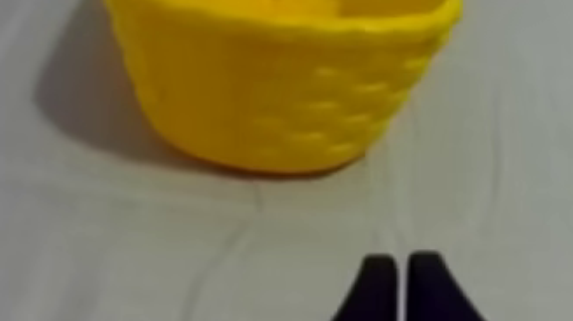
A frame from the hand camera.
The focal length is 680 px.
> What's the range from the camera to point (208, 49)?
32.2 centimetres
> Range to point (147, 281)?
33.4 centimetres
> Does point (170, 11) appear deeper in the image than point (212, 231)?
no
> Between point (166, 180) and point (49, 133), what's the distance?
8.6 centimetres
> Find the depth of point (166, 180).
38.7 centimetres
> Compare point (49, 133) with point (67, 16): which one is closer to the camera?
point (49, 133)
